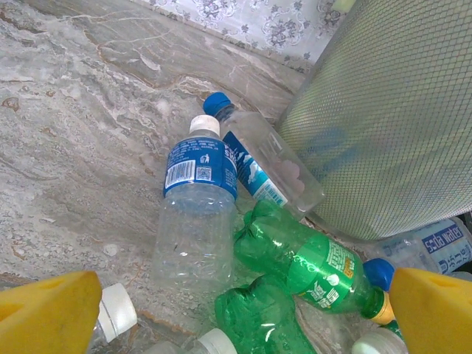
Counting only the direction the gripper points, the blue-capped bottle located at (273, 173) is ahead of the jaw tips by 18 centimetres.
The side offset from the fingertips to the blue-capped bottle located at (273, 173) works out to 3 centimetres to the right.
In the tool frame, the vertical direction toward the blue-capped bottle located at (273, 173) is down.
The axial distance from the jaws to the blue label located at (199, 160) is 15 centimetres.
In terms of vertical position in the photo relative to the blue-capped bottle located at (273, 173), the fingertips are further down.
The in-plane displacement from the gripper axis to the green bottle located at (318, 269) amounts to 6 centimetres to the right and 10 centimetres down.
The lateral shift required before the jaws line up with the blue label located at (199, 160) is 4 centimetres to the left.
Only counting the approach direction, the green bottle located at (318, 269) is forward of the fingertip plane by 11 centimetres.
